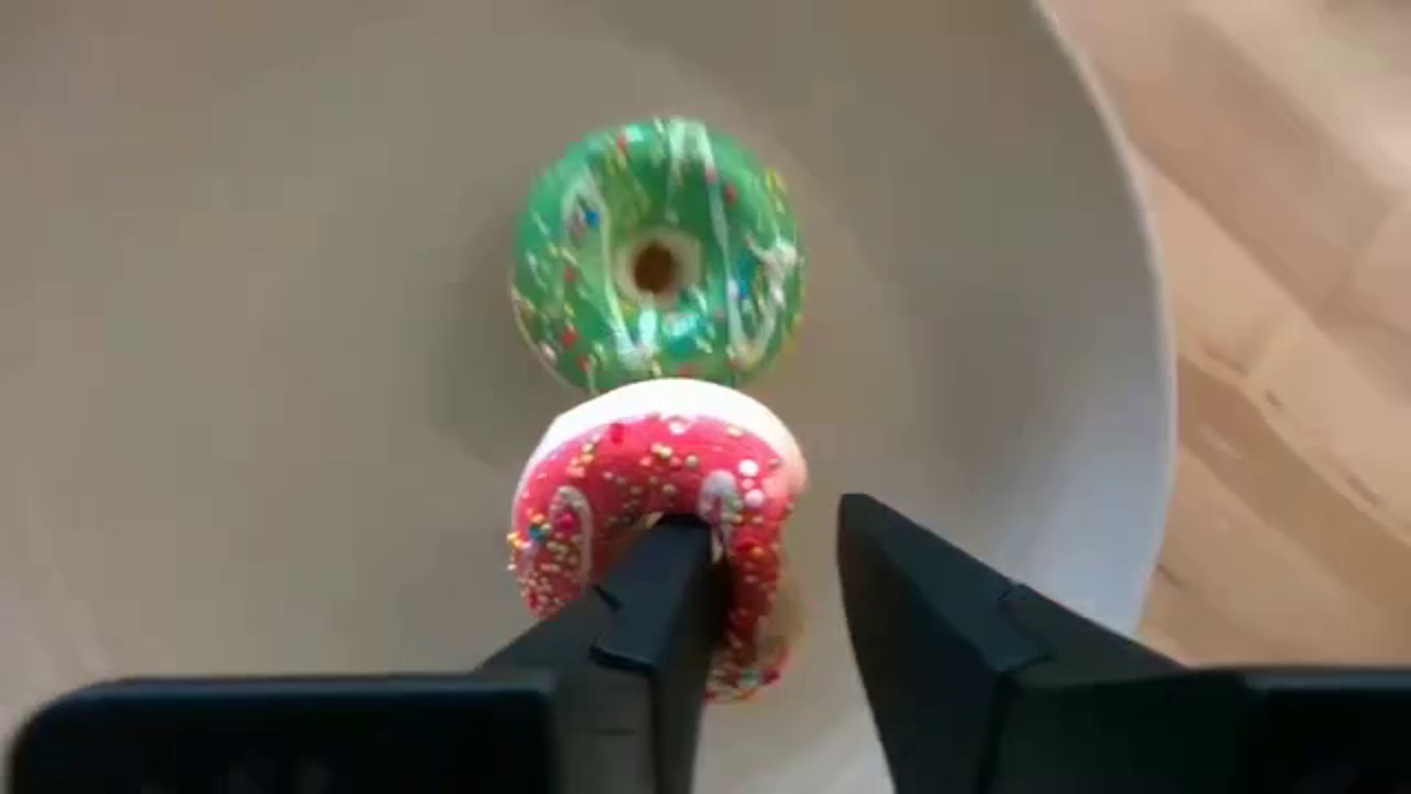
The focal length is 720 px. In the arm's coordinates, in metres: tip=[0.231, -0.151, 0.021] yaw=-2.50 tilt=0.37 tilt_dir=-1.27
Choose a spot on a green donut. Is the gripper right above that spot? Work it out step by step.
Green donut: pixel (658, 252)
Going straight down, the gripper lands at: (786, 520)
Error right in the image ≈ -0.019 m
Error up in the image ≈ 0.042 m
Image right, in the arm's axes = (cos(yaw), sin(yaw)) = (cos(-2.50), sin(-2.50)) = (-0.801, -0.598)
Image up, in the arm's axes = (-sin(yaw), cos(yaw)) = (0.598, -0.801)
Move = error right × image right + error up × image up = -0.019 × (-0.801, -0.598) + 0.042 × (0.598, -0.801) = (0.040, -0.022) m
New position = tip + move = (0.231, -0.151) + (0.040, -0.022) = (0.271, -0.173) m
Distance to move = √(0.040² + (-0.022)²) = 0.046 m
Lined up (within 0.02 m)? 0.046 ≥ 0.02, so no
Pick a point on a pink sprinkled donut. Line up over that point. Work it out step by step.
Pink sprinkled donut: pixel (640, 519)
Going straight down, the gripper lands at: (786, 520)
Error right in the image ≈ -0.023 m
Error up in the image ≈ 0.003 m
Image right, in the arm's axes = (cos(yaw), sin(yaw)) = (cos(-2.50), sin(-2.50)) = (-0.801, -0.598)
Image up, in the arm's axes = (-sin(yaw), cos(yaw)) = (0.598, -0.801)
Move = error right × image right + error up × image up = -0.023 × (-0.801, -0.598) + 0.003 × (0.598, -0.801) = (0.020, 0.011) m
New position = tip + move = (0.231, -0.151) + (0.020, 0.011) = (0.251, -0.140) m
Distance to move = √(0.020² + 0.011²) = 0.023 m
Lined up already (within 0.02 m)? 0.023 ≥ 0.02, so no
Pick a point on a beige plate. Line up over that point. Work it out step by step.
Beige plate: pixel (263, 331)
Going straight down, the gripper lands at: (786, 520)
Error right in the image ≈ -0.086 m
Error up in the image ≈ 0.030 m
Image right, in the arm's axes = (cos(yaw), sin(yaw)) = (cos(-2.50), sin(-2.50)) = (-0.801, -0.598)
Image up, in the arm's axes = (-sin(yaw), cos(yaw)) = (0.598, -0.801)
Move = error right × image right + error up × image up = -0.086 × (-0.801, -0.598) + 0.030 × (0.598, -0.801) = (0.087, 0.027) m
New position = tip + move = (0.231, -0.151) + (0.087, 0.027) = (0.318, -0.124) m
Distance to move = √(0.087² + 0.027²) = 0.091 m
Lined up already (within 0.02 m)? 0.091 ≥ 0.02, so no
